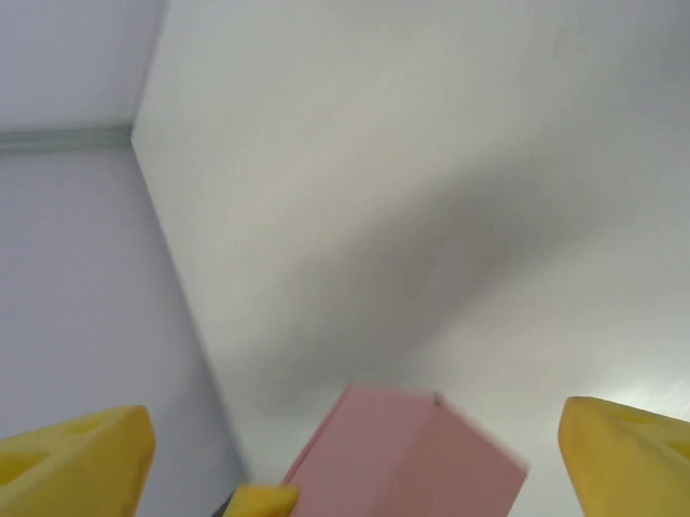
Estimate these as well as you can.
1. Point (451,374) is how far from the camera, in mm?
Around 301 mm.
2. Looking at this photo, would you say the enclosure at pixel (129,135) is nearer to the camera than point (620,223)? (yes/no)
No.
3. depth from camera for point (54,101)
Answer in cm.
63.0 cm, roughly.
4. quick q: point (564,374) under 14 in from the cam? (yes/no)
Yes.
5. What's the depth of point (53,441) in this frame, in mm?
Somewhere near 75 mm.
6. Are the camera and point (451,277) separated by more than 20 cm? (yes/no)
Yes.
